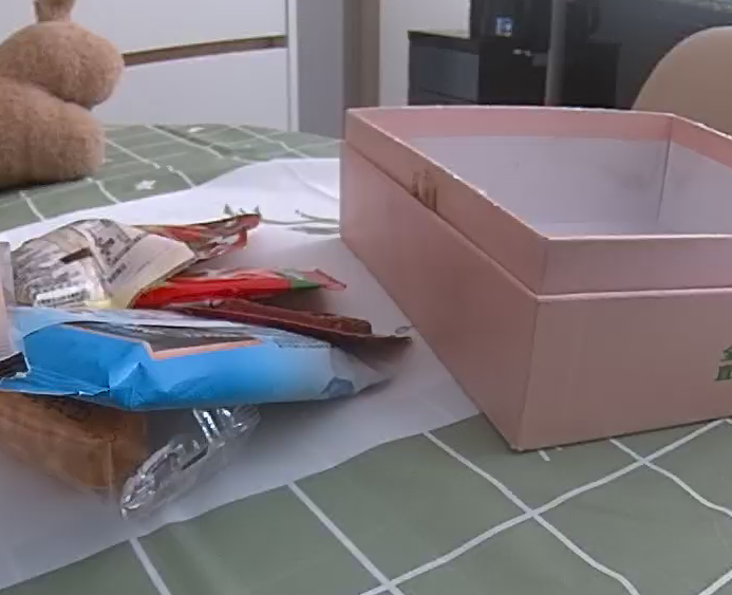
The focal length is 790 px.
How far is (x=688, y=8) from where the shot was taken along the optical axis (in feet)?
6.20

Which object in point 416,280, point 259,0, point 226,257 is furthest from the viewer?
point 259,0

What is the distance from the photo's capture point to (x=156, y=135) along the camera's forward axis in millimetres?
642

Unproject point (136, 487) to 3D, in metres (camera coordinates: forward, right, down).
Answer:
(0.194, -0.059, 0.048)

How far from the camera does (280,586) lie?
0.18 m

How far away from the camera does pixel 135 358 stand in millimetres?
158

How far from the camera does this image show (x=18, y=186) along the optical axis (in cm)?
51.3

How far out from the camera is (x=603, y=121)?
427 mm

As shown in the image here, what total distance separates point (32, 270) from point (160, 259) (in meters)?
0.05

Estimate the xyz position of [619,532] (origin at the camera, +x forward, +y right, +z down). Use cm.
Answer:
(20.2, 7.0, 6.2)

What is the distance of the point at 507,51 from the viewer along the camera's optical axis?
7.285ft

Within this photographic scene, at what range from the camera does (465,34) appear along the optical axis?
2.40m

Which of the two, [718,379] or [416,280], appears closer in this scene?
[718,379]

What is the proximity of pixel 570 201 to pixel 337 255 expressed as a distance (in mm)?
144

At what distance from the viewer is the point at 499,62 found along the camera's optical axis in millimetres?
2220

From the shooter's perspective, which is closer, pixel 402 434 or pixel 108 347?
pixel 108 347

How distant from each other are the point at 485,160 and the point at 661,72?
2.782ft

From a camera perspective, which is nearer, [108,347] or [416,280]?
[108,347]

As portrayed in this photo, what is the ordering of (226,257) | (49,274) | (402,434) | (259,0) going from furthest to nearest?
(259,0), (226,257), (49,274), (402,434)

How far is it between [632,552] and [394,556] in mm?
64

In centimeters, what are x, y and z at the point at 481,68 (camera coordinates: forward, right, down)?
(219.4, 32.7, -66.5)

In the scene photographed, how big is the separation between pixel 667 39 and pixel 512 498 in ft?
7.03

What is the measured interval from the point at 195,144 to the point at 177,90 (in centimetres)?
84.0
